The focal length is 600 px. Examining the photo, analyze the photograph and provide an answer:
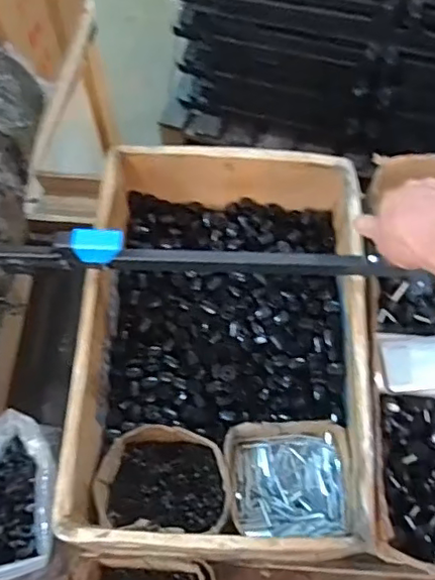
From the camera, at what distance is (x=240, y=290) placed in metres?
0.899

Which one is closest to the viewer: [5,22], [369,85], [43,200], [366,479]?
[366,479]

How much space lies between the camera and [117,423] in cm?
82.4

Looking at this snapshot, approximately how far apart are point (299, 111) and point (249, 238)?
91.2 cm

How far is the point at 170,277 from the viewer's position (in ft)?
2.934

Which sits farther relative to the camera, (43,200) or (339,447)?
(43,200)

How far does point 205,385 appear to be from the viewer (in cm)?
84.5

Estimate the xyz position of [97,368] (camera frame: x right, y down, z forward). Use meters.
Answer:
(-0.155, 0.102, 0.784)

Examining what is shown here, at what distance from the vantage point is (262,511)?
755 mm

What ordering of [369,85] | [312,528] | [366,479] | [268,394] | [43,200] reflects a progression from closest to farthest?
1. [366,479]
2. [312,528]
3. [268,394]
4. [43,200]
5. [369,85]

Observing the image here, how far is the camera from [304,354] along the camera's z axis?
836 millimetres

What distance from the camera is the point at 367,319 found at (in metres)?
0.768

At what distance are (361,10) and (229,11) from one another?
0.357m

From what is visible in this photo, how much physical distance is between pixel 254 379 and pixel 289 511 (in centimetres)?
19.1

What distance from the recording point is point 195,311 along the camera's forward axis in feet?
2.913

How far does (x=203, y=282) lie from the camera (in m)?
0.892

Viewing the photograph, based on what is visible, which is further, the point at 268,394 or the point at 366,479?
the point at 268,394

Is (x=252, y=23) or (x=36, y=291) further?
(x=252, y=23)

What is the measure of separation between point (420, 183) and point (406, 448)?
0.387m

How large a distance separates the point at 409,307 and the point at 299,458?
0.280m

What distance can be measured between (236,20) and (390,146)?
0.514 metres

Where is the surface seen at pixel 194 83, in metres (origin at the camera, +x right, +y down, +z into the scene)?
(-0.066, -0.595, 1.773)

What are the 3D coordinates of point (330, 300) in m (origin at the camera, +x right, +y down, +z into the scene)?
(0.164, 0.015, 0.864)
